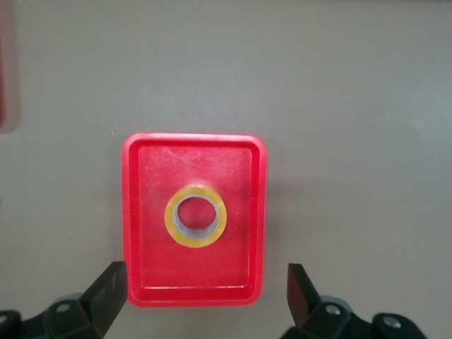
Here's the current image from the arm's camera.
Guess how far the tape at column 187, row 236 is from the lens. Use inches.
around 19.5 inches

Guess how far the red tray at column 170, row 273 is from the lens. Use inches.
around 21.7 inches

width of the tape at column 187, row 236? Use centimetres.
around 11.0 centimetres

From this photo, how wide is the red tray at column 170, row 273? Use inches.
around 10.4 inches

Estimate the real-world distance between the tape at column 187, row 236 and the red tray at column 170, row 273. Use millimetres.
around 113 millimetres

